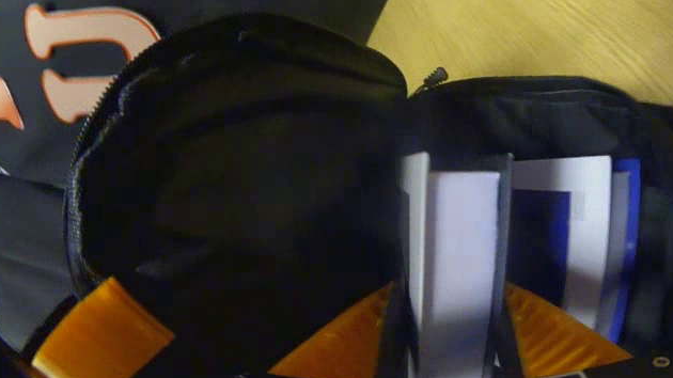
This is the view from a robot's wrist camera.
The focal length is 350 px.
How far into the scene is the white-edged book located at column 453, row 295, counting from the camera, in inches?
Approx. 4.4 inches.
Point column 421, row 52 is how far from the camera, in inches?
Approx. 16.0 inches.
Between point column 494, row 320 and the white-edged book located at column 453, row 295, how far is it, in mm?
Approx. 20 millimeters.
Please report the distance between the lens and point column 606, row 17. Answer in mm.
Approx. 150 millimeters.
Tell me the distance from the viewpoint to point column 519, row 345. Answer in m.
Approx. 0.086 meters.
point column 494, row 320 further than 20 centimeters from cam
No.
